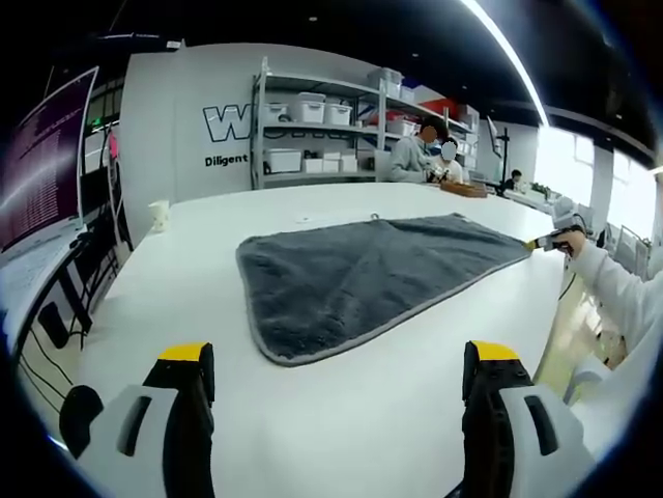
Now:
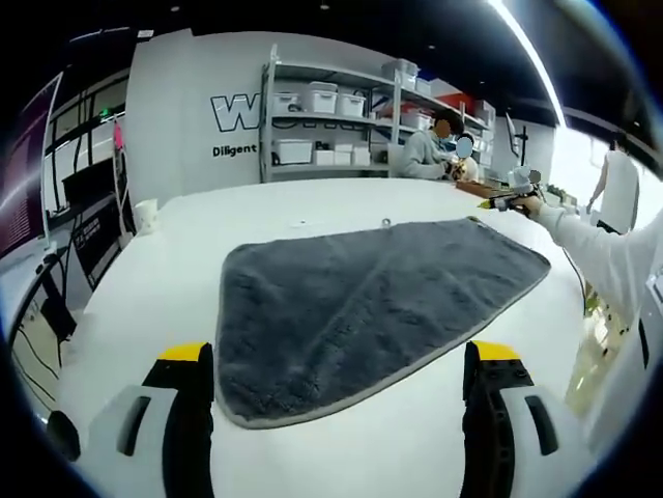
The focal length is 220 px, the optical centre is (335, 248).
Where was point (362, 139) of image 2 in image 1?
[349, 147]
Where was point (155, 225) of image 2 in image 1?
[167, 224]
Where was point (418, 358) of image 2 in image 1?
[416, 305]
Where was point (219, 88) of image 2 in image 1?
[211, 99]
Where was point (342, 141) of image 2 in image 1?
[330, 150]
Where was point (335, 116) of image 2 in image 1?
[323, 126]
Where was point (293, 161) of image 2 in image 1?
[284, 169]
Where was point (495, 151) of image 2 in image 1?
[479, 154]
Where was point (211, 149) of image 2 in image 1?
[204, 159]
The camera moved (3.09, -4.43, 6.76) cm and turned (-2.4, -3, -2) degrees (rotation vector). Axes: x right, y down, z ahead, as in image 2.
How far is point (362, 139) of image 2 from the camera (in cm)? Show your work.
In image 1: (349, 147)
Lens distortion: too large to triangulate
Depth by eye ≈ 289.8 cm
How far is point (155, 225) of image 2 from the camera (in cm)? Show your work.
In image 1: (167, 224)
Lens distortion: too large to triangulate
Depth by eye ≈ 45.2 cm
